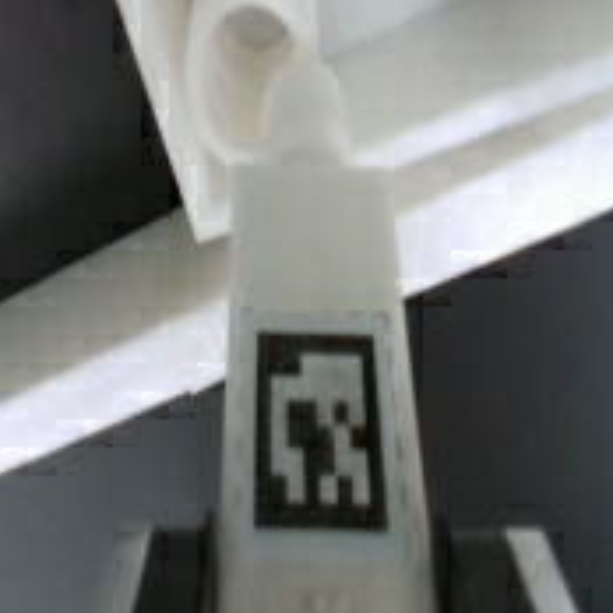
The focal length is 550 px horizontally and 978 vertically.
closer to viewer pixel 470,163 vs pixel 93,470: pixel 470,163
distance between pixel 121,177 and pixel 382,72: 3.6in
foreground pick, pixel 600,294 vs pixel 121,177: pixel 121,177
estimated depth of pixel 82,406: 7.5in
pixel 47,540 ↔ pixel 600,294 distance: 10.6in
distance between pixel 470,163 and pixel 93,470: 7.7in
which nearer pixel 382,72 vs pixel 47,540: pixel 382,72
